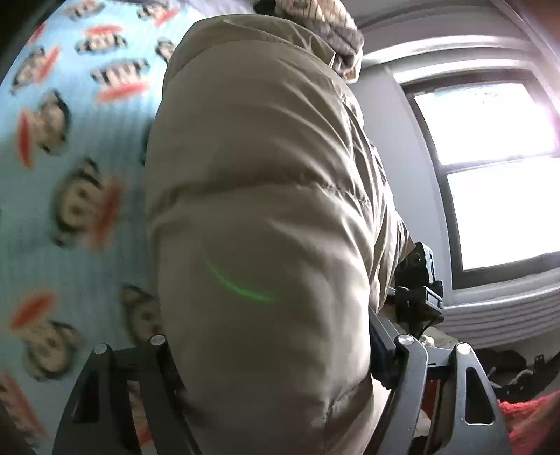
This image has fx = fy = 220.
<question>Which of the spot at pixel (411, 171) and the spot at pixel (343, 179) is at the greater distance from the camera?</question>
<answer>spot at pixel (411, 171)</answer>
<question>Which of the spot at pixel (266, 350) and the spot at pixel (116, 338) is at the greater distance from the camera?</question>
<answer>spot at pixel (116, 338)</answer>
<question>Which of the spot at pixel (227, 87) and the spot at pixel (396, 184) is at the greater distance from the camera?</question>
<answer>spot at pixel (396, 184)</answer>
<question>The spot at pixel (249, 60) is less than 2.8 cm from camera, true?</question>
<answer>nope</answer>
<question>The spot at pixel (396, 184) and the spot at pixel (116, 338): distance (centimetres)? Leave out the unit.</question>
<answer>126.3</answer>
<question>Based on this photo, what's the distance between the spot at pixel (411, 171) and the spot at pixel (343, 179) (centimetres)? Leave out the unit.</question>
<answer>122.0</answer>
